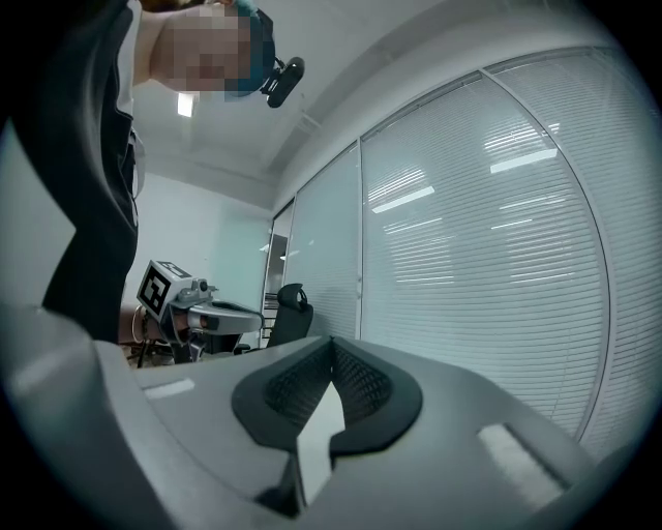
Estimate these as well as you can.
What's the range from the camera to the spot at pixel (405, 151)?
0.788 meters

What's the range from the camera to the spot at pixel (407, 283)?
0.686 meters

What's the range from the camera to the spot at pixel (231, 274)?
2.102 meters

